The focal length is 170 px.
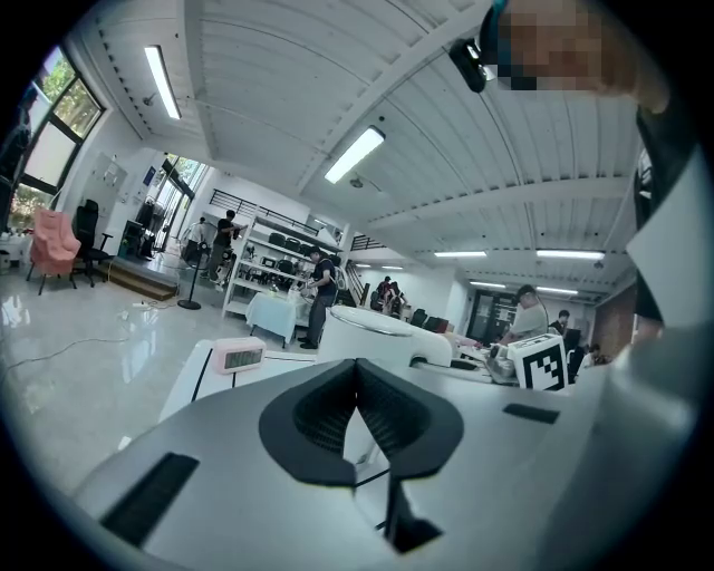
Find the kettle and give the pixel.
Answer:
(378, 335)

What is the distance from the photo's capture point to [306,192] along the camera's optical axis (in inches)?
130.23

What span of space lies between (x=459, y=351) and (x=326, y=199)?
3.71 m

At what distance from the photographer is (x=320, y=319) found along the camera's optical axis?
8.261 feet

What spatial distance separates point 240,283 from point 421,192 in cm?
330.9

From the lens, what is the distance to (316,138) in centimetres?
184.2

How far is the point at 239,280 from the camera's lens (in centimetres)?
257.4

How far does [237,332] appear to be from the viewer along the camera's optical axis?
209.8 centimetres

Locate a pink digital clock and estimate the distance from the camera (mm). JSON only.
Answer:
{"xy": [238, 355], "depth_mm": 342}

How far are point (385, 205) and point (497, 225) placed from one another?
2.14m

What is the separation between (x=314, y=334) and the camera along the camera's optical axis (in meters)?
2.49

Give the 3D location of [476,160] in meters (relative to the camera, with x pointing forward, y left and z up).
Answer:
(1.442, -1.412, 1.398)

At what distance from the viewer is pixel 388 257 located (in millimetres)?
5502

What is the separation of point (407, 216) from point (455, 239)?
136.4 centimetres

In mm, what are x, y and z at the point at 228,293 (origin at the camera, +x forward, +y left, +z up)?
(2353, 2058, -220)

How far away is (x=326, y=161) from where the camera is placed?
2.28 meters

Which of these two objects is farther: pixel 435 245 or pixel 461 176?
pixel 435 245

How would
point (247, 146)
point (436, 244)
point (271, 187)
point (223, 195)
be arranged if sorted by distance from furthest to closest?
point (223, 195) → point (436, 244) → point (271, 187) → point (247, 146)

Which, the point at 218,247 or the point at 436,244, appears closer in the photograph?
the point at 218,247
